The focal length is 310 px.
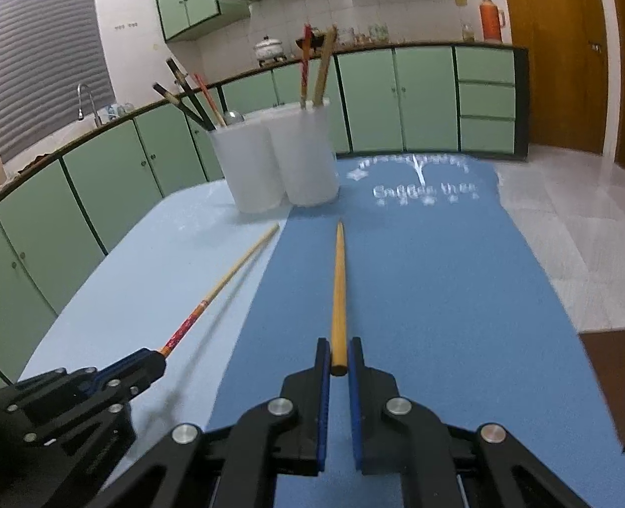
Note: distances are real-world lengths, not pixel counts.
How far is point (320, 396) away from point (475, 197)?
330 millimetres

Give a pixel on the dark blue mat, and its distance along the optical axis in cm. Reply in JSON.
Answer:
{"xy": [437, 321], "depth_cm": 19.7}

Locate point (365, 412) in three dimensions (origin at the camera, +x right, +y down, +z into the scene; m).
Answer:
(0.014, 0.042, 0.073)

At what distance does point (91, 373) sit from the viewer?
13.7 centimetres

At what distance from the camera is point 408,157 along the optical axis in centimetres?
46.2

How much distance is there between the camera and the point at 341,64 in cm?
168.4

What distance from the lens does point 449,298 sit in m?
0.211

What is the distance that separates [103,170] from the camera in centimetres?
128.8

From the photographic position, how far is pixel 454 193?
341 mm

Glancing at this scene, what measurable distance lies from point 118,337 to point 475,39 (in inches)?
89.82

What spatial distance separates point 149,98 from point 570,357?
275.8 cm

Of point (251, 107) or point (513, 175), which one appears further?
point (251, 107)

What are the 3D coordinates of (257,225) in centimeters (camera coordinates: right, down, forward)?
(-6.8, -3.6, 37.5)

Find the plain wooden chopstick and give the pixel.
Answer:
[338,291]

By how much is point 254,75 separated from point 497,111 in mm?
1650

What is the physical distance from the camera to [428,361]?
0.173m

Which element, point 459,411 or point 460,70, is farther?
point 460,70

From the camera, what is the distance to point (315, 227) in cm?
33.8

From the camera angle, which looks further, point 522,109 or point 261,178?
point 522,109
